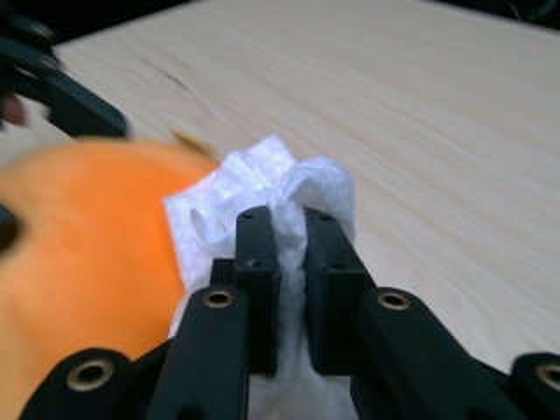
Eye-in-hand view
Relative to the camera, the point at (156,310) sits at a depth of 8.9 centimetres.
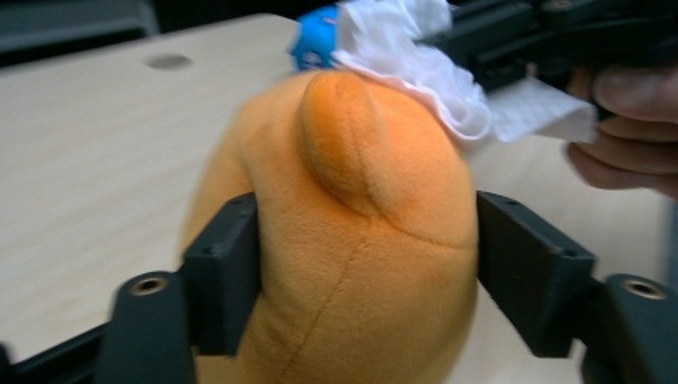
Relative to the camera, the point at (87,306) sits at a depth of 18.4 centimetres.
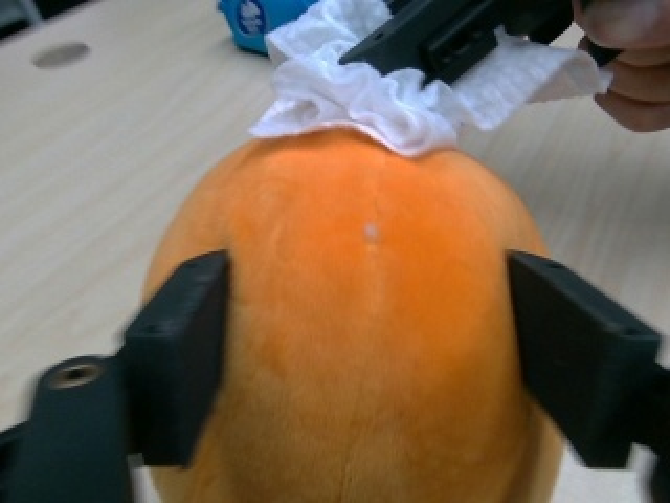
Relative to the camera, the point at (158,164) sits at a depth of 28.5 centimetres.
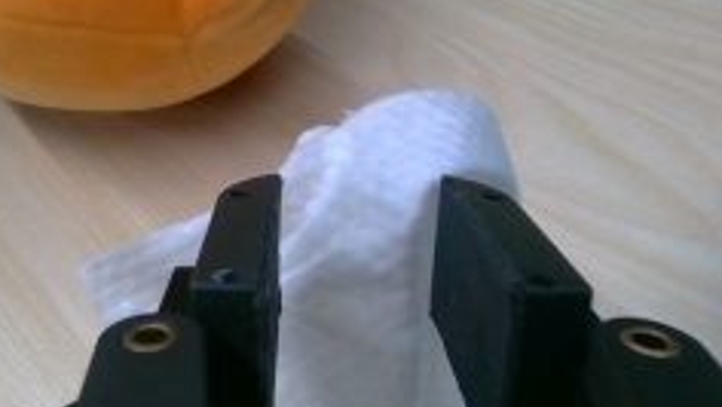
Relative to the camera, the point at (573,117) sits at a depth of 20.6 centimetres.
